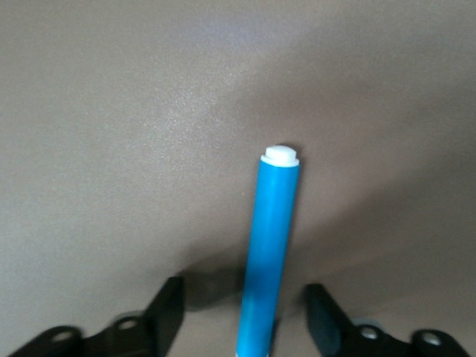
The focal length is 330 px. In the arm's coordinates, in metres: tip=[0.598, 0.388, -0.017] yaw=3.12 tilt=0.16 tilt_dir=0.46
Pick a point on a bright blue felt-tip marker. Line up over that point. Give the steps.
Bright blue felt-tip marker: at (271, 255)
Where the gripper would land: (248, 294)
Gap right in the image ≈ 0.014 m
Gap up in the image ≈ 0.032 m
Image right, in the arm's axes = (cos(yaw), sin(yaw)) = (cos(3.12), sin(3.12)) = (-1.000, 0.022)
Image up, in the arm's axes = (-sin(yaw), cos(yaw)) = (-0.022, -1.000)
Move = gap right * image right + gap up * image up = 0.014 * (-1.000, 0.022) + 0.032 * (-0.022, -1.000) = (-0.015, -0.032) m
Target = tip + move = (0.598, 0.388) + (-0.015, -0.032) = (0.583, 0.356) m
Length of the move = sqrt((-0.015)^2 + (-0.032)^2) = 0.035 m
Lined up to begin with (within 0.02 m)? 0.035 >= 0.02, so no
